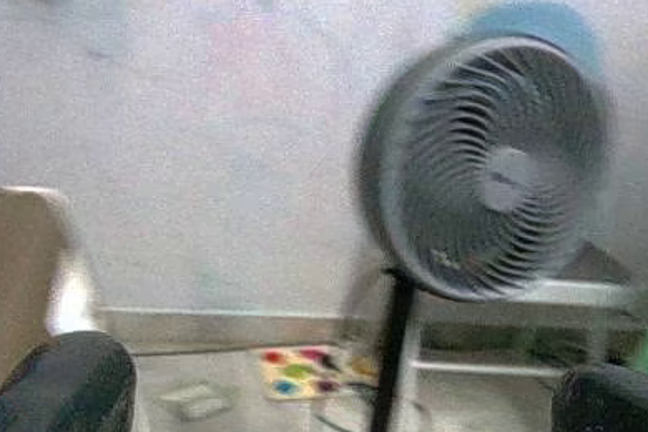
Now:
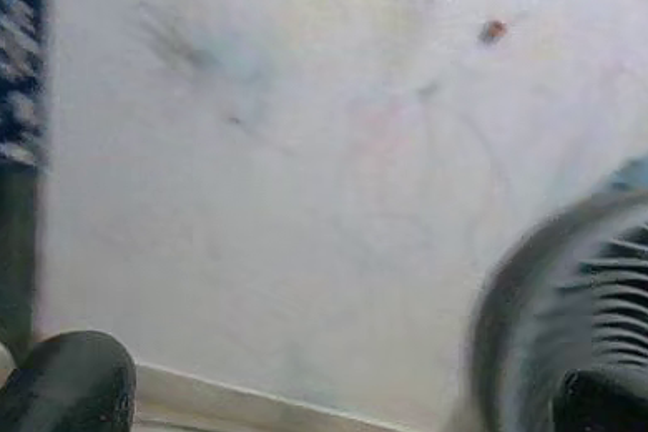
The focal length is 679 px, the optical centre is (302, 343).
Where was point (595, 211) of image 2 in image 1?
[426, 60]
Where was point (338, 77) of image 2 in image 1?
out of view
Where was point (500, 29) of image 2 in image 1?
out of view
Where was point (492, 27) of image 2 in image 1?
out of view
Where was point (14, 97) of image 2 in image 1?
out of view
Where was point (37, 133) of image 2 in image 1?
out of view
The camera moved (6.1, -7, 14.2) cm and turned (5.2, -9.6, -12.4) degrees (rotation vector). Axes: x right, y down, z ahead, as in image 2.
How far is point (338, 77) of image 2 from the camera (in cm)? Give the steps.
Same point in image 1: out of view, so can't triangulate
Estimated depth ≈ 111.8 cm
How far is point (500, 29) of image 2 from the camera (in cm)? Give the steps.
Same point in image 1: out of view, so can't triangulate
Estimated depth ≈ 105.9 cm
